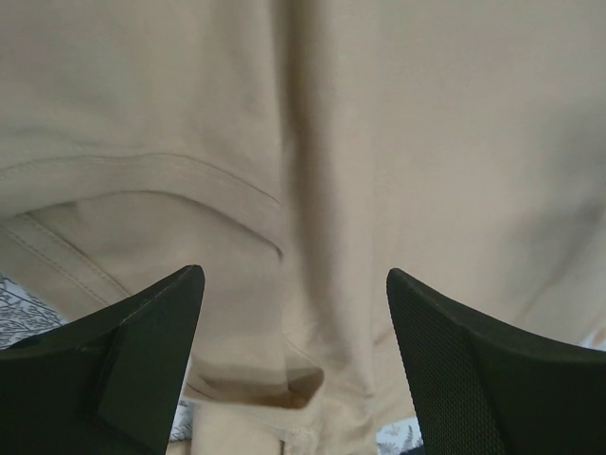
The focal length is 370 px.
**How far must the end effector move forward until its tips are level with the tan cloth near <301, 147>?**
0.067 metres

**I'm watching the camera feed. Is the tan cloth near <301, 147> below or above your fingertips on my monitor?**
above

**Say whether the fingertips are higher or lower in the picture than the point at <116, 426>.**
higher

